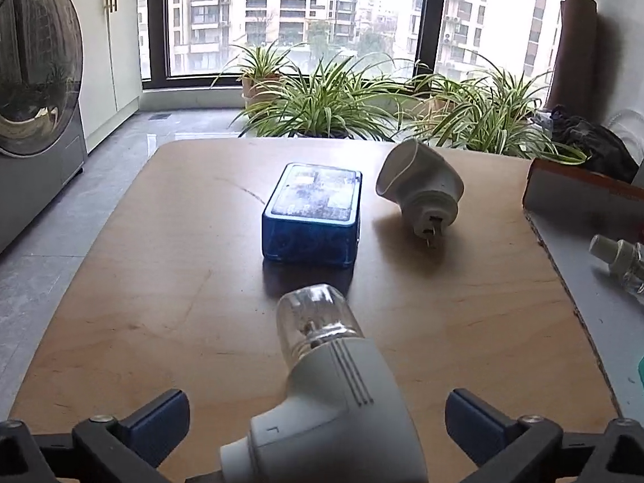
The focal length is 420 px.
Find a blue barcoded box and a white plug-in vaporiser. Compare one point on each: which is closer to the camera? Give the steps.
Blue barcoded box: at (313, 212), depth ≈ 24.9 cm
White plug-in vaporiser: at (419, 179), depth ≈ 27.8 cm
Comparison: 24.9 < 27.8
Closer to the camera: blue barcoded box
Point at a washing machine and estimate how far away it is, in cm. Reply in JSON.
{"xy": [0, 47], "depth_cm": 61.0}
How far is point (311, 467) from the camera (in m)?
0.110
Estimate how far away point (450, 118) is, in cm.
108.1
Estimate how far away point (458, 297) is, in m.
0.249
